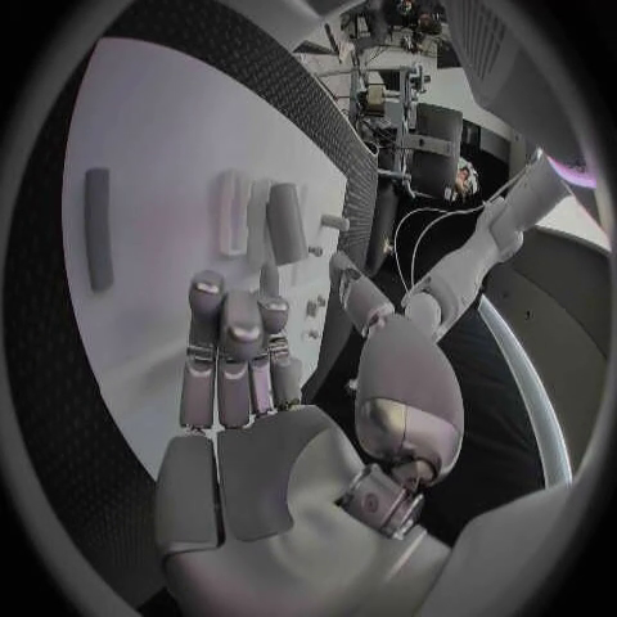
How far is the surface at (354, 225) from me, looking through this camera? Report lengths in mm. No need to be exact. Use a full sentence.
Seen from the camera, the surface at (354, 225) lies at a depth of 416mm.

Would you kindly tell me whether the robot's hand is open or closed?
It looks open.

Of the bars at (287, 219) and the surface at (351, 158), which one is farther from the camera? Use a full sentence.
Of the surface at (351, 158) and the bars at (287, 219), the one sitting further away is the surface at (351, 158).

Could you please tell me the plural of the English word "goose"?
Geese

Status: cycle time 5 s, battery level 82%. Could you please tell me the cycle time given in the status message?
The cycle time is 5 s.

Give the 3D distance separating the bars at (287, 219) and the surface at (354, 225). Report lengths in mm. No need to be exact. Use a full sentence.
The real-world distance between the bars at (287, 219) and the surface at (354, 225) is approximately 324mm.

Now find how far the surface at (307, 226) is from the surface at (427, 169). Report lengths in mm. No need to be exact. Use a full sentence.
In the real scene, the surface at (427, 169) and the surface at (307, 226) are separated by 1155mm, point to point.

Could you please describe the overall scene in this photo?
A grey robotic hand with jointed fingers reaches over a pale work surface, seen through a round, fisheye-style view. Several grey pieces, including a long bar and some smaller parts, lie on the surface. Another light-coloured robot arm and assorted equipment are visible in the background.

